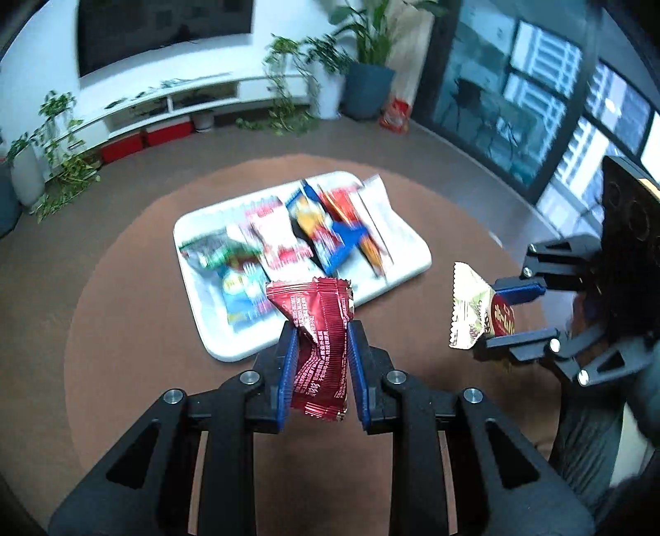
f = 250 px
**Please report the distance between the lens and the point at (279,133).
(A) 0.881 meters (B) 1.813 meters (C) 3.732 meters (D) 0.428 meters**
B

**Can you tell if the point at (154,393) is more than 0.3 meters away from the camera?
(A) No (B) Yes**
A

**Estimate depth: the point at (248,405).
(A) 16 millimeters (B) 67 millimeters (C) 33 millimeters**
B

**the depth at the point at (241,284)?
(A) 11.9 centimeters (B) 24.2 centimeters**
B

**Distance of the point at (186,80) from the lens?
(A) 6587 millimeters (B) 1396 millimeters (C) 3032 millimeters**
B

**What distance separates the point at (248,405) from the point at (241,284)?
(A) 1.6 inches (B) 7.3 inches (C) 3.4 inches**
B

